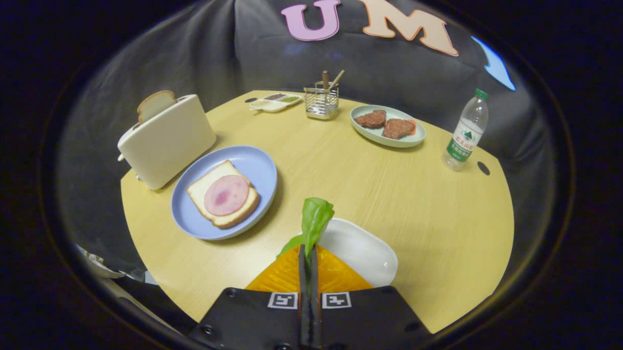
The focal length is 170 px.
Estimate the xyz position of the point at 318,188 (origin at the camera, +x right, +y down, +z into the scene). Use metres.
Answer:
(0.011, 0.026, 0.289)

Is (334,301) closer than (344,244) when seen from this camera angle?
Yes

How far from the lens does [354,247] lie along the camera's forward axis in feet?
0.641

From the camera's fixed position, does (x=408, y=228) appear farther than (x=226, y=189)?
No

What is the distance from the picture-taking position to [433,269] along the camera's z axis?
0.532 feet

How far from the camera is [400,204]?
0.251m

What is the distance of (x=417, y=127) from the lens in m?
0.376

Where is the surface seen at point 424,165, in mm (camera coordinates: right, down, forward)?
(245, -26, 306)

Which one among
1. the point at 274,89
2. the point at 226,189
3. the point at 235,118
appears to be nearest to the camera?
the point at 226,189

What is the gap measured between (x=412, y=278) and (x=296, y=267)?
191mm

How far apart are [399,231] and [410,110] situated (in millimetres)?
556

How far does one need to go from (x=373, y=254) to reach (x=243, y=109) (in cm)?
65.4

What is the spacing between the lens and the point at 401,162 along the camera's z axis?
318 mm

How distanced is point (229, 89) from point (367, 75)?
2.490ft

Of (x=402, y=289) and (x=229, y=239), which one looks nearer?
(x=402, y=289)

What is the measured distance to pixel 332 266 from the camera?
3.94 inches

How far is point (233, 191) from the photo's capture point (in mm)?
246

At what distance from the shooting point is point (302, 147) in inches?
14.66

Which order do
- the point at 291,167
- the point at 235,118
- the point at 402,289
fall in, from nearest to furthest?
the point at 402,289 < the point at 291,167 < the point at 235,118

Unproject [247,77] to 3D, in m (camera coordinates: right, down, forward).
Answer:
(-0.358, -0.645, 0.753)

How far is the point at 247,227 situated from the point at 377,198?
21.1cm

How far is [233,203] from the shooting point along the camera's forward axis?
233mm

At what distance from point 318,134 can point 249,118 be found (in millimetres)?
260
